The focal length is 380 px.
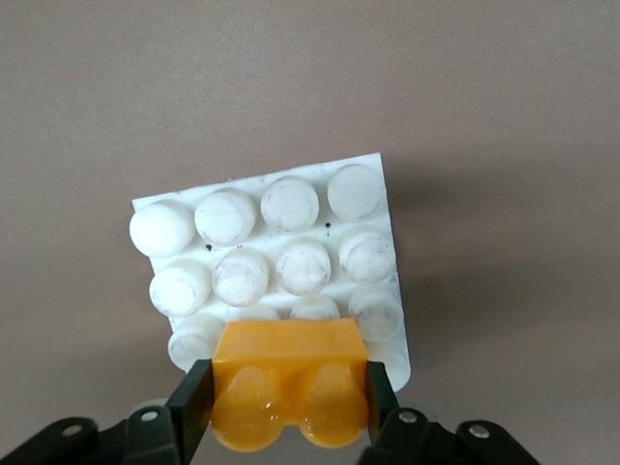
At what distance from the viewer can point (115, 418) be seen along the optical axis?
229 millimetres

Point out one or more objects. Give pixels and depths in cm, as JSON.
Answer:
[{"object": "yellow block", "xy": [289, 383], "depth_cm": 14.7}]

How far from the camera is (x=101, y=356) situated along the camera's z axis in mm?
218

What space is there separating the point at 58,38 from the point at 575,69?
0.813ft

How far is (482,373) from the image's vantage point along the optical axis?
0.22 metres

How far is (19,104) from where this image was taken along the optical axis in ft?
0.60

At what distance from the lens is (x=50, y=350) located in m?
0.22

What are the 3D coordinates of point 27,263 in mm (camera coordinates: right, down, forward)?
(-156, 15, 203)

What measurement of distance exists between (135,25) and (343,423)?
19.5cm

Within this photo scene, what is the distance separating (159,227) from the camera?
0.576 ft

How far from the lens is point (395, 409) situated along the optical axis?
117 mm

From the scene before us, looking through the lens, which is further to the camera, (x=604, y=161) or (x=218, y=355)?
(x=604, y=161)

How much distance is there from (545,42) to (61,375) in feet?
1.04

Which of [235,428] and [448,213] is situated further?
[448,213]

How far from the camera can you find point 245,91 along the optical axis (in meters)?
0.18

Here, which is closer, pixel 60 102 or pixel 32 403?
pixel 60 102

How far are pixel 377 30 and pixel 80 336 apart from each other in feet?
0.75

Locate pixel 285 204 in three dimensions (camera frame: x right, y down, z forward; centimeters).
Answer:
(-1.3, -1.5, 17.4)
